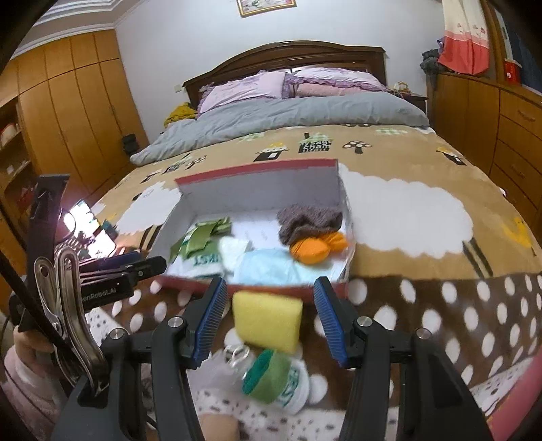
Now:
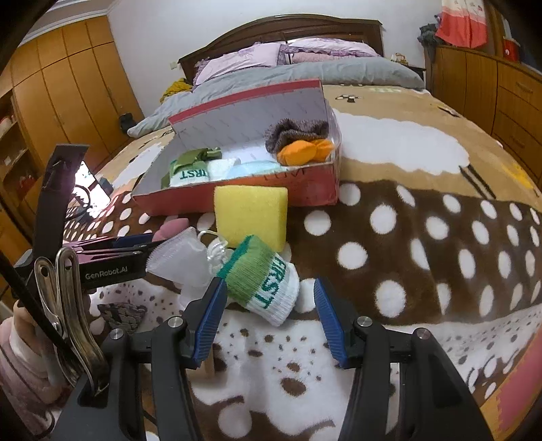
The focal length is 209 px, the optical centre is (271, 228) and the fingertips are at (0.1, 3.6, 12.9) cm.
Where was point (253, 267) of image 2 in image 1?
[275, 382]
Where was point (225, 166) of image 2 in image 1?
[237, 249]
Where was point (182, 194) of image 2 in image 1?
[197, 285]
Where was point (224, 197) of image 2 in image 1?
[241, 307]
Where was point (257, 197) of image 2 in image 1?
[273, 313]
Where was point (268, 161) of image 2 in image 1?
[281, 252]
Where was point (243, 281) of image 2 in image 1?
[266, 391]
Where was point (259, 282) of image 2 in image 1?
[279, 392]
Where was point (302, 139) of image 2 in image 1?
[317, 237]
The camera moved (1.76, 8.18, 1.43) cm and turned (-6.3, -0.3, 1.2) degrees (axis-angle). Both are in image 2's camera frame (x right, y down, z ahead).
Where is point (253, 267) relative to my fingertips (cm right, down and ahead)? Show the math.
Match in image 1: (275, 382)
Lens distortion: too large to triangulate
Depth by eye ≈ 13.0 cm
Right of the camera = (x - centre x) · depth / focal length = (253 - 271) · 13.0 / 209 = -1.1 cm
Down from the camera = (y - centre y) · depth / focal length = (267 - 228) · 13.0 / 209 = 2.4 cm
From the fingertips = (right, down, depth) - fingertips = (-1.1, 2.4, 13.0) - (0.1, 3.6, 12.9) = (-1.2, -1.2, 0.1) cm
If I closed now, would that point be between the fingertips? maybe
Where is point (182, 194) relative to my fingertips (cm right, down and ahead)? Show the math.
Match in image 1: (197, 285)
Lens distortion: too large to triangulate
Depth by eye ≈ 22.4 cm
Right of the camera ≈ -10.3 cm
Down from the camera ≈ -3.8 cm
From the fingertips = (right, down, depth) - fingertips = (-10.3, -3.8, 22.4) - (0.1, 3.6, 12.9) = (-10.4, -7.4, 9.5) cm
If I closed now, would that point be between the fingertips? no
